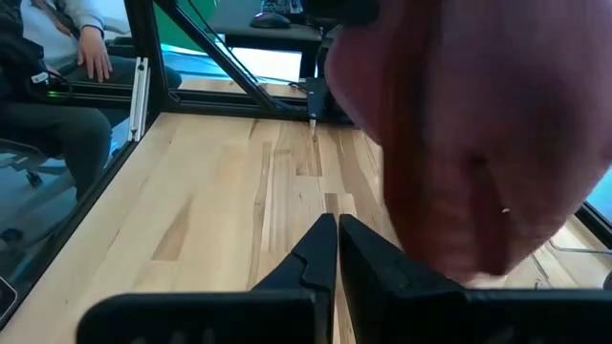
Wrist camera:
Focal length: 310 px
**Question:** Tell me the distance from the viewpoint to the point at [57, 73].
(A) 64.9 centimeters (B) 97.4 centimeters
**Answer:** A

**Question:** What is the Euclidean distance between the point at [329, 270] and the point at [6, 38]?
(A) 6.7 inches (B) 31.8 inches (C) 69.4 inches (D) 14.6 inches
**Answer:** B

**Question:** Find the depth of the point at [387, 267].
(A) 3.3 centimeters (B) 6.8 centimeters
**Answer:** B

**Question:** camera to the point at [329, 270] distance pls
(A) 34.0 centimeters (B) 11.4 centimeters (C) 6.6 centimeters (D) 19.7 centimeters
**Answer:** C

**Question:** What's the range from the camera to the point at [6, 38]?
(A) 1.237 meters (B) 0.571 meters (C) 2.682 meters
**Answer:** B

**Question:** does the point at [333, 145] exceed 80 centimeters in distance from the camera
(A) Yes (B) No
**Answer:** B

